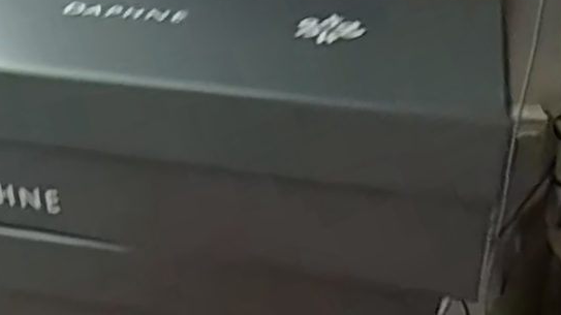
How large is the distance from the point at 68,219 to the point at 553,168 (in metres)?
0.65

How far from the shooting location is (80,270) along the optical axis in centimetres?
41.2

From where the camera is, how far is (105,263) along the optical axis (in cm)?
40.6

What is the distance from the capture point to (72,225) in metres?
0.40

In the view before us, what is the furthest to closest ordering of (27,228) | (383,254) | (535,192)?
1. (535,192)
2. (27,228)
3. (383,254)

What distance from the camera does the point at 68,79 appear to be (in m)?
0.35

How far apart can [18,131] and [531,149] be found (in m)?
0.67

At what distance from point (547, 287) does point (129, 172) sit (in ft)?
2.43

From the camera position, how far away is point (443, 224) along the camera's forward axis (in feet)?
1.14

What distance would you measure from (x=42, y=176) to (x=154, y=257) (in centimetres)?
7.1

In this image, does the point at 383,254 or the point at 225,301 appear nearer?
the point at 383,254

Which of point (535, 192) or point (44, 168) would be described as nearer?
point (44, 168)

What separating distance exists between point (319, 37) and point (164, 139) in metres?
0.09

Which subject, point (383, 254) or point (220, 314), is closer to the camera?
point (383, 254)

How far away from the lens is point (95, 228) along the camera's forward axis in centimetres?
39.6

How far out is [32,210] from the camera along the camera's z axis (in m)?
0.40

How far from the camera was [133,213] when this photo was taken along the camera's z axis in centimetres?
38.8

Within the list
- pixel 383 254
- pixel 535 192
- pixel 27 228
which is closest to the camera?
pixel 383 254

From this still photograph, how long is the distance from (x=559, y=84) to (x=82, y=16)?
2.083 feet

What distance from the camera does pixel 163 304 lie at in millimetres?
419

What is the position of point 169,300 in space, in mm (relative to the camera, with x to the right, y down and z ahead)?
(-59, 76, 415)

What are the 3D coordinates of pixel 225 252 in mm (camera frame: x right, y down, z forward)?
(-28, 47, 391)

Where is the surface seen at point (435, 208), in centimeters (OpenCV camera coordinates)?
(6.6, 2.2, 34.5)
